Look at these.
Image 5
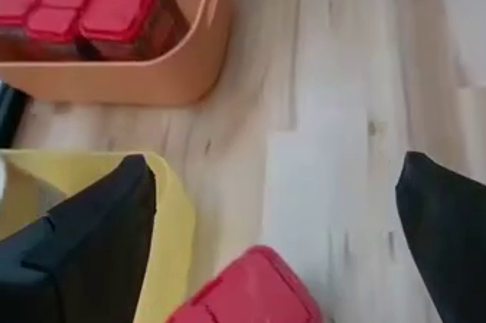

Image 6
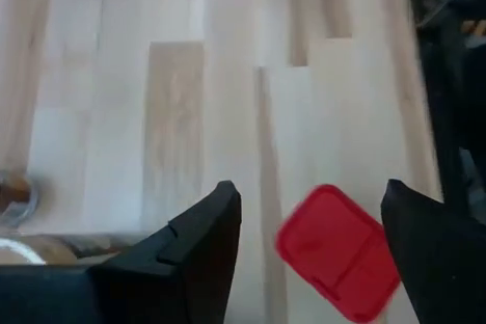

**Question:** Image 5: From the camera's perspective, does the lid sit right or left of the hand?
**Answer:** Left

